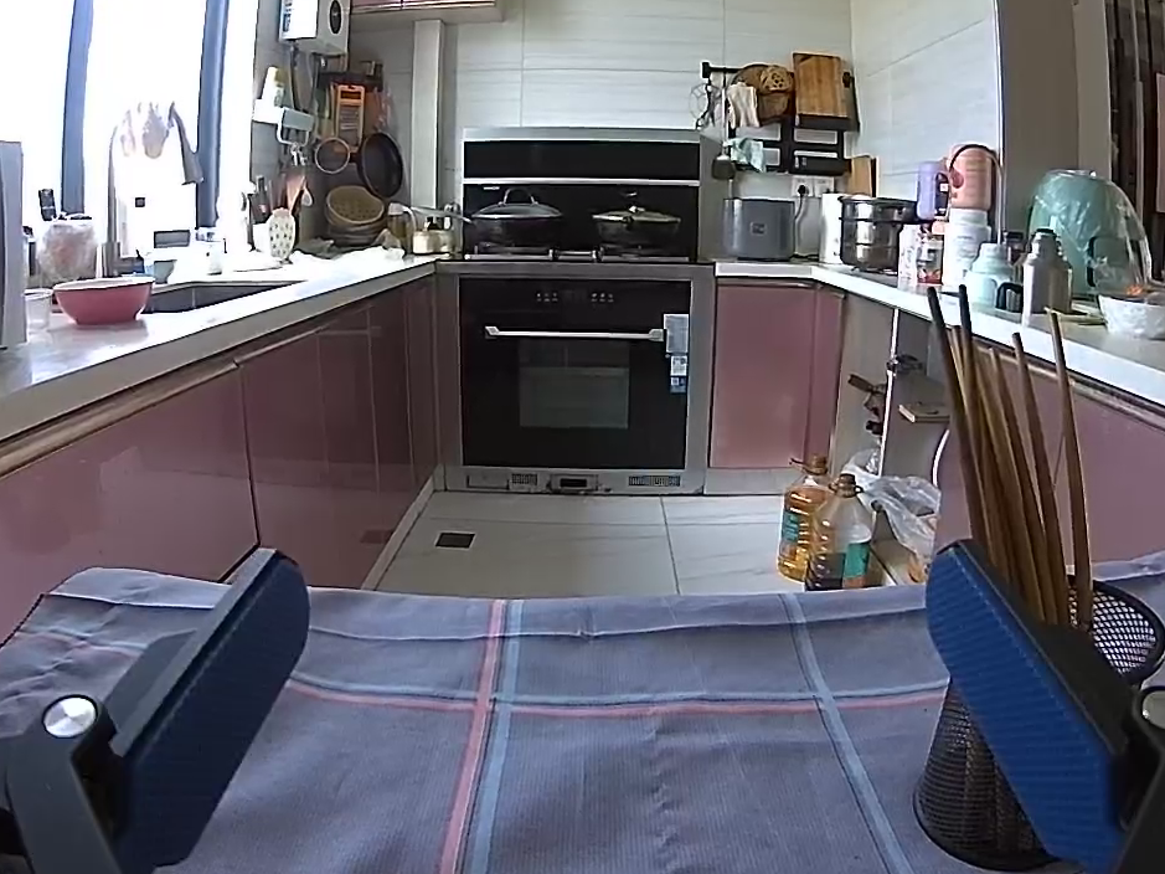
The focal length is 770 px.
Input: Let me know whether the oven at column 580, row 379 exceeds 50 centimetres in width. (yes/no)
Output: Yes
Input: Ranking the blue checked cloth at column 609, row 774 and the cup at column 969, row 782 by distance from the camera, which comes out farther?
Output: blue checked cloth
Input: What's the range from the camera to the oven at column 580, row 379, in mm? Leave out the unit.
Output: 2515
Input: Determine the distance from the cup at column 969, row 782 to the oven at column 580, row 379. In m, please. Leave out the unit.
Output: 2.30
